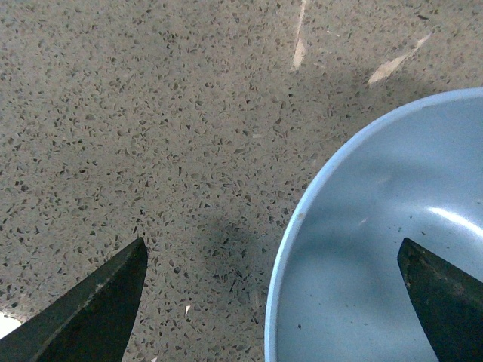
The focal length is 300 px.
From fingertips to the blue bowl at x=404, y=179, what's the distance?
roughly 6.5 centimetres
